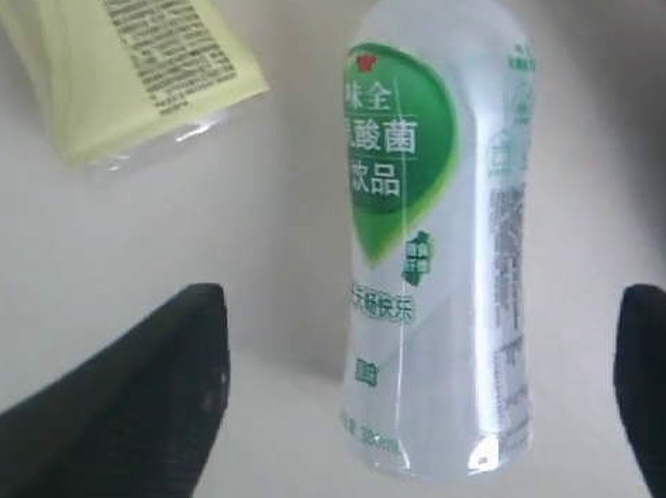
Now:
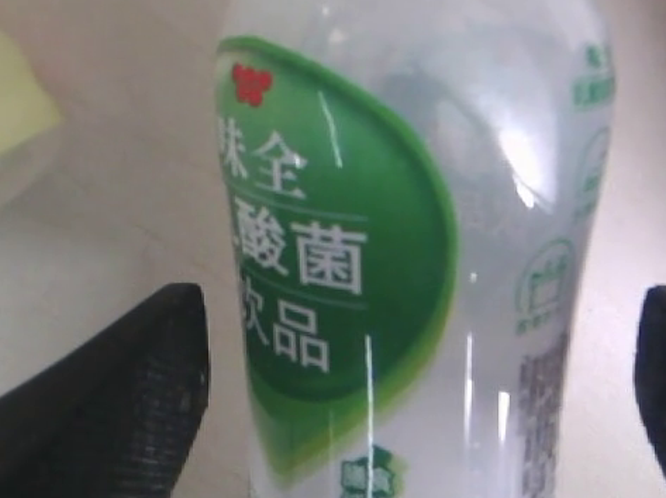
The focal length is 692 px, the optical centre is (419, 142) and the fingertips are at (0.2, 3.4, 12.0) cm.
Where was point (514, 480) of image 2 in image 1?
[490, 258]
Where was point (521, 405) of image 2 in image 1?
[491, 216]
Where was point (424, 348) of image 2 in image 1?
[444, 177]
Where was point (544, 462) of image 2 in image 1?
[507, 256]
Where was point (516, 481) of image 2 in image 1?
[491, 259]
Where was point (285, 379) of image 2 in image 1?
[376, 206]
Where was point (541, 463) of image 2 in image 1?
[505, 256]
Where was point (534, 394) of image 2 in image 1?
[498, 213]
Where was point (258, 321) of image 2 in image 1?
[363, 181]
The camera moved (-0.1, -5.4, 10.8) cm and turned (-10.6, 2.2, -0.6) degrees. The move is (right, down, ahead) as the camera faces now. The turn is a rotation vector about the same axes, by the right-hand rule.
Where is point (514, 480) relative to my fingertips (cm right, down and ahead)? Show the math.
In image 1: (490, 258)
Lens distortion: small
Without the rotation = (490, 258) rotated by (10.6, -2.2, 0.6) degrees = (462, 129)
Shift in y = 129 − 480 = -351 px
Pixels from centre = 129 − 142 = -13 px
Depth = (focal length × move down − pixels from centre × move ahead) ÷ shift = (692 × (-5.4) − (-13) × 10.8) ÷ (-351) = (-3736.8 − (-140.4)) ÷ (-351) = -3596.4 ÷ (-351) = 10.2 cm
Right of the camera = (x − centre x) × depth ÷ focal length = (514 − 419) × 10.2 ÷ 692 = 1.4 cm
Down from the camera = (y − centre y) × depth ÷ focal length = (480 − 142) × 10.2 ÷ 692 = 5.0 cm
Offset = (right, down, depth) − fingertips = (1.4, 5.0, 10.2) − (0.2, 3.4, 12.0) = (1.2, 1.6, -1.8) cm
If I closed now, would that point be between the fingertips? yes
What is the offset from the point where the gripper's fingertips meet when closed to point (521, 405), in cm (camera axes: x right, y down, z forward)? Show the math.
In image 1: (491, 216)
Lens distortion: small
Without the rotation = (491, 216) rotated by (10.6, -2.2, 0.6) degrees = (464, 88)
Shift in y = 88 − 405 = -317 px
Pixels from centre = 88 − 142 = -54 px
Depth = (focal length × move down − pixels from centre × move ahead) ÷ shift = (692 × (-5.4) − (-54) × 10.8) ÷ (-317) = (-3736.8 − (-583.2)) ÷ (-317) = -3153.6 ÷ (-317) = 9.9 cm
Right of the camera = (x − centre x) × depth ÷ focal length = (521 − 419) × 9.9 ÷ 692 = 1.5 cm
Down from the camera = (y − centre y) × depth ÷ focal length = (405 − 142) × 9.9 ÷ 692 = 3.8 cm
Offset = (right, down, depth) − fingertips = (1.5, 3.8, 9.9) − (0.2, 3.4, 12.0) = (1.3, 0.4, -2.1) cm
If I closed now, would that point be between the fingertips? yes
